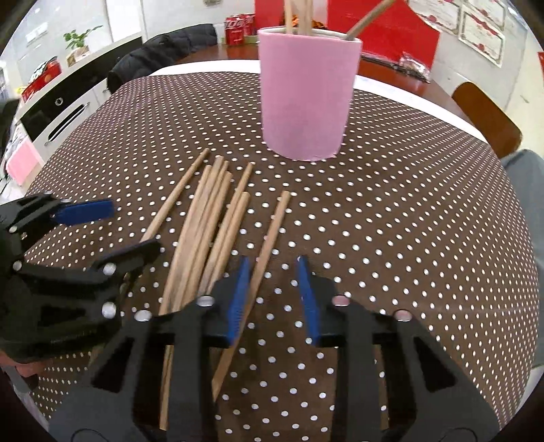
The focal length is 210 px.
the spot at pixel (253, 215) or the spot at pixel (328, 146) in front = the spot at pixel (253, 215)
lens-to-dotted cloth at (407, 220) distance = 5.7 in
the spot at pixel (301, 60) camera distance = 4.3 in
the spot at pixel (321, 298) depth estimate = 3.2 in
